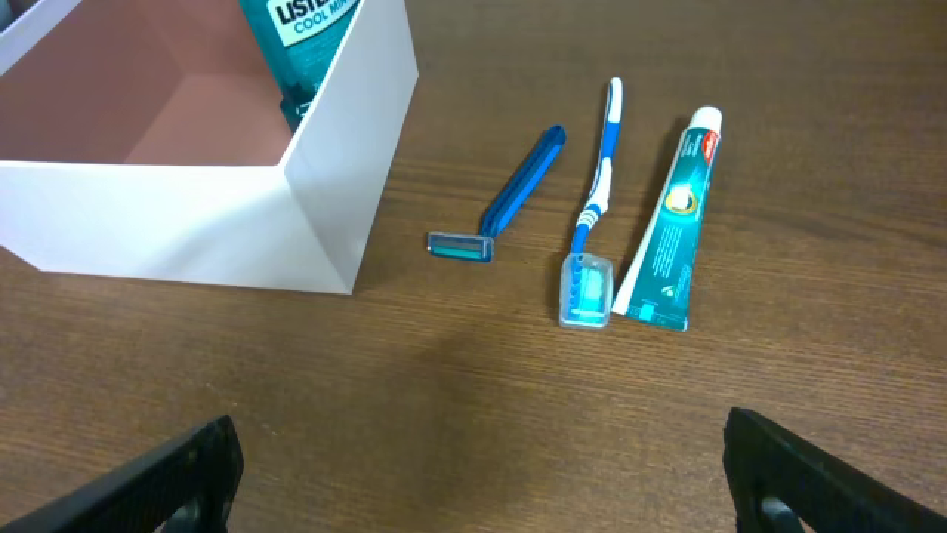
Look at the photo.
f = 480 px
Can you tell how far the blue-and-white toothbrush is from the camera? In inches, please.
9.2

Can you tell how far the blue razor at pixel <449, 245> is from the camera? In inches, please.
10.3

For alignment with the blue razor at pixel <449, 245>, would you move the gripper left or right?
left

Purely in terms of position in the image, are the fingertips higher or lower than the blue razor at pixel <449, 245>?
lower

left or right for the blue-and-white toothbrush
right

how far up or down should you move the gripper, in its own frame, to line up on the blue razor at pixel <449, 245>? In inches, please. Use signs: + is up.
-1.1

